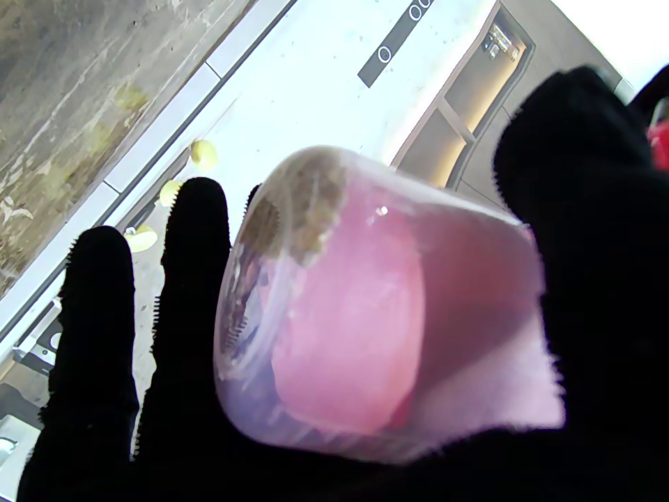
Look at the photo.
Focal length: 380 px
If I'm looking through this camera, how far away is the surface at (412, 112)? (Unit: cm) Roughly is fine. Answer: It's roughly 75cm from the lens.
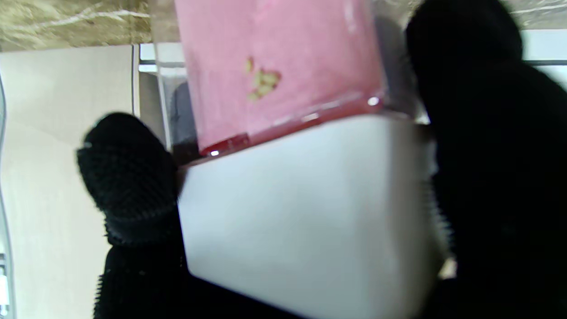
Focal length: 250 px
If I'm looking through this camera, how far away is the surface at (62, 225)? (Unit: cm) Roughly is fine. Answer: It's roughly 41cm from the lens.
